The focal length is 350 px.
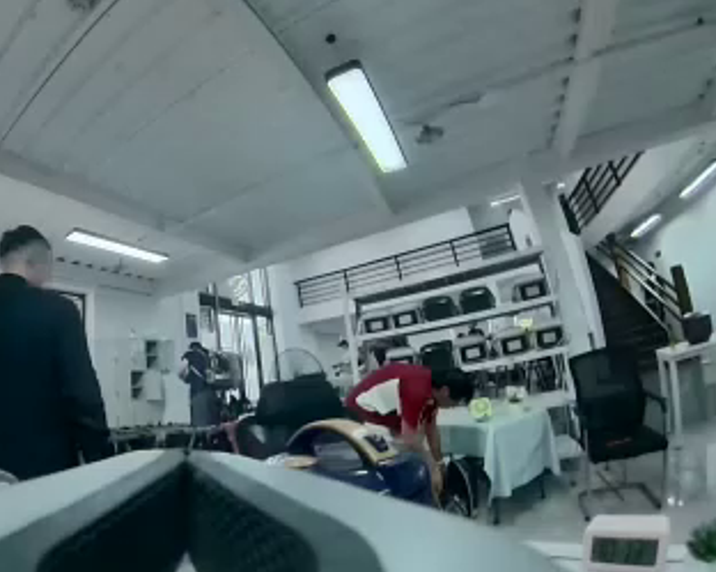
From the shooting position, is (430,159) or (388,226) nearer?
(430,159)

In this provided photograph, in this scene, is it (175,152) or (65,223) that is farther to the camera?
(65,223)

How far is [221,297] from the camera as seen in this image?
4.843 meters

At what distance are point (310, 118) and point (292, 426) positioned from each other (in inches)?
79.78

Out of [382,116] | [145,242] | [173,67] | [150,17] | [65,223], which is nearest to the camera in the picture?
[150,17]

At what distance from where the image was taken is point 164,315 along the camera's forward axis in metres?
4.532

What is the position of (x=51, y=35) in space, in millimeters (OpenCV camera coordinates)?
(-1326, -1299, 1010)

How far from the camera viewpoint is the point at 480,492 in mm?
2288

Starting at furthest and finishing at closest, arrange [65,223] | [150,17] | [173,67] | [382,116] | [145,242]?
[145,242] > [65,223] > [382,116] > [173,67] > [150,17]

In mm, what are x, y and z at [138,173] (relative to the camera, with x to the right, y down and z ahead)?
(-1669, -944, 2310)

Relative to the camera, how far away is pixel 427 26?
6.251ft

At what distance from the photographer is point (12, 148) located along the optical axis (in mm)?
1467

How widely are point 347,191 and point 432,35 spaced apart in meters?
1.805

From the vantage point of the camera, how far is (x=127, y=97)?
1.599 metres

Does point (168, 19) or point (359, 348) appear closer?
point (168, 19)

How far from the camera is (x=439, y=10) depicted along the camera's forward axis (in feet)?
5.929

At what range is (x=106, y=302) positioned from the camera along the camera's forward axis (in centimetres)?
386.8

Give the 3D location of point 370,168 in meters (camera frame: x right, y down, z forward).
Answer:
(0.149, -1.010, 3.113)

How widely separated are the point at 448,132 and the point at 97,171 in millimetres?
2926

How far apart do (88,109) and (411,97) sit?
221.2cm

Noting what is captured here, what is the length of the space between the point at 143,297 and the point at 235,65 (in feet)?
12.630

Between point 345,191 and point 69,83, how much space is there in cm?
266.4

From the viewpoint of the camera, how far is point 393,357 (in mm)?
3492
